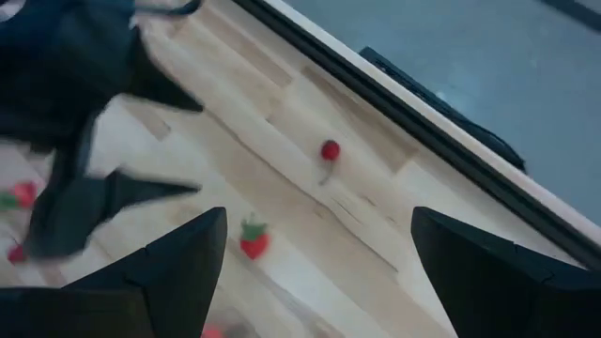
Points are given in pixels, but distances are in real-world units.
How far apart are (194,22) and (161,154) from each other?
0.638 feet

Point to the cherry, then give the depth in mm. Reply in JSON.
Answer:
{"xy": [330, 149], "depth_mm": 349}

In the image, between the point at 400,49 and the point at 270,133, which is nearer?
the point at 270,133

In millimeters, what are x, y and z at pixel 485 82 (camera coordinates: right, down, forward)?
(751, -350, 1222)

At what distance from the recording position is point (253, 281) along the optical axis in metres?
0.347

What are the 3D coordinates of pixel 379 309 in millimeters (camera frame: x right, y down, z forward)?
(86, 150, 325)

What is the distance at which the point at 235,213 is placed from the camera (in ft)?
1.200

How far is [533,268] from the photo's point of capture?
2.51 inches

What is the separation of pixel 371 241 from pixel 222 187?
7.37 inches

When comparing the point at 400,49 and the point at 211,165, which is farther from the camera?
the point at 400,49

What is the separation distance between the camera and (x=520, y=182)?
321 mm

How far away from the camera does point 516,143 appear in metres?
1.156

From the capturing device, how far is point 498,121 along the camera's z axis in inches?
46.54

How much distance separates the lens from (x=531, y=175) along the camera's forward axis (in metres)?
1.124

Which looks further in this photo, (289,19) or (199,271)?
(289,19)

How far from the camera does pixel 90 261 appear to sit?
0.375 metres

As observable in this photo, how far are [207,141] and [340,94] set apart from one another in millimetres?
178

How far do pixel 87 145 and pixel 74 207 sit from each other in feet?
0.136
